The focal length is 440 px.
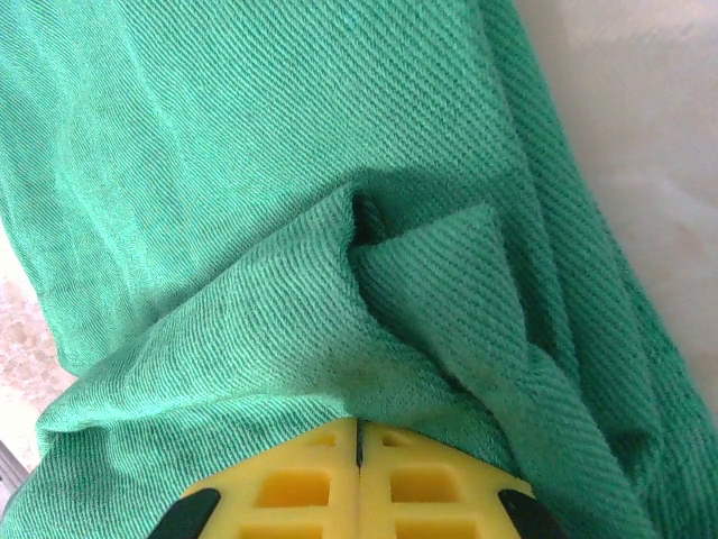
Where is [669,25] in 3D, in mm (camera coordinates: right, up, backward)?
(47, 38, -67)

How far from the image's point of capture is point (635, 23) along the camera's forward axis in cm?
6.9

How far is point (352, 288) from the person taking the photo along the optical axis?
0.07m

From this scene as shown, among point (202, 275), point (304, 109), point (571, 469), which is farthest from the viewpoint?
point (202, 275)

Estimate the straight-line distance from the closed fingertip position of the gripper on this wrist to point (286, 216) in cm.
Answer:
5.1

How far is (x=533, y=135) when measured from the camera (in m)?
0.07

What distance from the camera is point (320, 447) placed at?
0.08 m

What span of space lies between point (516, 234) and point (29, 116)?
184 mm

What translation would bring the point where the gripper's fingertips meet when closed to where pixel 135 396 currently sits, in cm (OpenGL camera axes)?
(-5.6, 0.5, -1.4)

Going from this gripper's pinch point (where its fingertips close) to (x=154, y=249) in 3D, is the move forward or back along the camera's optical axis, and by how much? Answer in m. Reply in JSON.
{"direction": "forward", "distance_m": 0.039}

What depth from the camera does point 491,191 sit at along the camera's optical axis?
0.236 feet

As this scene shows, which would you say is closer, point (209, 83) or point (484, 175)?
point (484, 175)

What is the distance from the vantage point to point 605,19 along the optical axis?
7.1cm

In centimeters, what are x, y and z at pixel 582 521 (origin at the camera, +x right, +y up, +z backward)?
(3.6, -3.9, -6.9)

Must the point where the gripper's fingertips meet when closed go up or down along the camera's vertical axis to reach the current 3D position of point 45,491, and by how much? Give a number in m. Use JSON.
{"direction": "down", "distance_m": 0.028}

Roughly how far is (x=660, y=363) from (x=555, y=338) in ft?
0.06

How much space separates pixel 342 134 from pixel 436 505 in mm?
64

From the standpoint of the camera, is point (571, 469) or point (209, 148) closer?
point (571, 469)

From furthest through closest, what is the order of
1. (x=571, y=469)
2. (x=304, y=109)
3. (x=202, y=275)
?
(x=202, y=275)
(x=304, y=109)
(x=571, y=469)

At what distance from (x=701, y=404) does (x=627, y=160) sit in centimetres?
4.3

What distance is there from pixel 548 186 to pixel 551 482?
0.05 meters

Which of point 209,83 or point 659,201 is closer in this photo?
point 659,201

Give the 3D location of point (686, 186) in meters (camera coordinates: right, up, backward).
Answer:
(0.053, 0.014, -0.070)

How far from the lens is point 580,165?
3.10 inches

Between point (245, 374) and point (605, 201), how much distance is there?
7.4 cm

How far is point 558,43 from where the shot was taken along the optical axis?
0.08 meters

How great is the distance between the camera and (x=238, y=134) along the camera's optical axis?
9.9 centimetres
